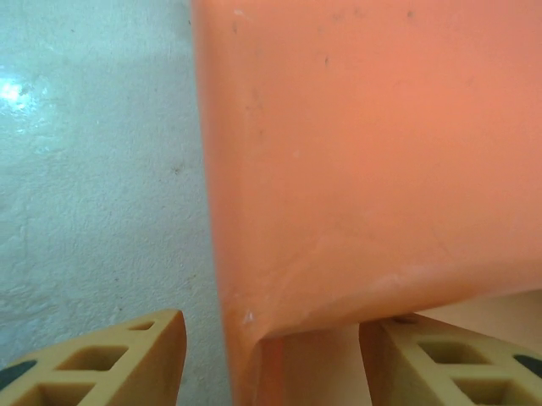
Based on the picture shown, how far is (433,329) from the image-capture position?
7.4 centimetres

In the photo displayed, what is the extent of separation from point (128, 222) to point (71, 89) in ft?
0.234

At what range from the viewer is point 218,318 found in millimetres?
121

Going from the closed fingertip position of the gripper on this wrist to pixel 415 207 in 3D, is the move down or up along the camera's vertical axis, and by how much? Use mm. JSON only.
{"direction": "up", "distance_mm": 33}

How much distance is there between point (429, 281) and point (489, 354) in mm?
17

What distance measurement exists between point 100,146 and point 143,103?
27 millimetres

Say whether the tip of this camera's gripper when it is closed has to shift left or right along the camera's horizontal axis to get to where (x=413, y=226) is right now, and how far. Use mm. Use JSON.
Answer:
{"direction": "right", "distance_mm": 31}

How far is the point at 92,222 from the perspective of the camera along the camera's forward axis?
129 mm

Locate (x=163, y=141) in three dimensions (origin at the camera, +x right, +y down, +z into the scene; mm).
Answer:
(-45, -26, 143)

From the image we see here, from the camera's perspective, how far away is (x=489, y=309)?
0.419ft

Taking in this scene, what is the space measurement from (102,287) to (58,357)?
0.058 meters

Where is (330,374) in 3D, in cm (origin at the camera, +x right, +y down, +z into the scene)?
(2.1, 5.9, 11.1)

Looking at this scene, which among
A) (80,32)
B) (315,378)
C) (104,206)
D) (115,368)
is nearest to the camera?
(115,368)

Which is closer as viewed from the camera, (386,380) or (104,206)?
(386,380)

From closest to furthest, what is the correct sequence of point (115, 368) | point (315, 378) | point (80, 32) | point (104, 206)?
point (115, 368) < point (315, 378) < point (104, 206) < point (80, 32)

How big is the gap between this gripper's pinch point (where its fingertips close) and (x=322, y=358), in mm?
33

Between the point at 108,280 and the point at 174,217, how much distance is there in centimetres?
3.3

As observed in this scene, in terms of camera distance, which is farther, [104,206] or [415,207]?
[104,206]

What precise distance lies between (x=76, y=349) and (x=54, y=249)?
0.228 feet

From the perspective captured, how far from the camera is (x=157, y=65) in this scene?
0.513 feet

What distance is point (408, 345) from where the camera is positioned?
2.68 inches

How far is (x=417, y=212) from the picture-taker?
73 millimetres

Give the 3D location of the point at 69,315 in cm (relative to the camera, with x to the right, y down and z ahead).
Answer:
(-7.1, 4.1, 11.7)

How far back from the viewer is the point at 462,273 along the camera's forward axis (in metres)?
0.069

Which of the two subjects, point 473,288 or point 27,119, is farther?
point 27,119

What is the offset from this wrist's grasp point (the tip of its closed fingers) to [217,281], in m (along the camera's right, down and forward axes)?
(-0.019, -0.005, 0.025)

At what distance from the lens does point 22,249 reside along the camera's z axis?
0.124 m
